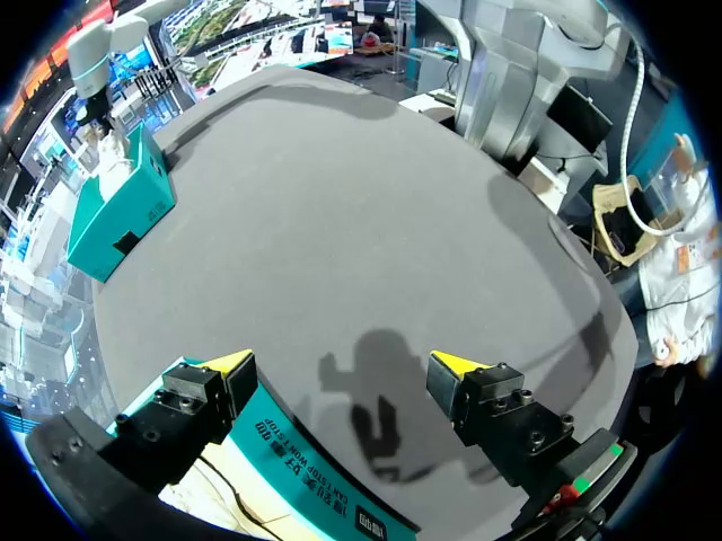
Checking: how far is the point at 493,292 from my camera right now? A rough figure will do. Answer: About 32 centimetres from the camera.
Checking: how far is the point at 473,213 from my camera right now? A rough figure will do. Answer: About 37 centimetres from the camera.
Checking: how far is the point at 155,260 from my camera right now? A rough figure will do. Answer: About 36 centimetres from the camera.
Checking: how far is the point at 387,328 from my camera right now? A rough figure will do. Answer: About 31 centimetres from the camera.
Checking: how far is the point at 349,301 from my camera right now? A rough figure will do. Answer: About 32 centimetres from the camera.
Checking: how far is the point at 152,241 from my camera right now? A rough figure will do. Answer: About 38 centimetres from the camera.
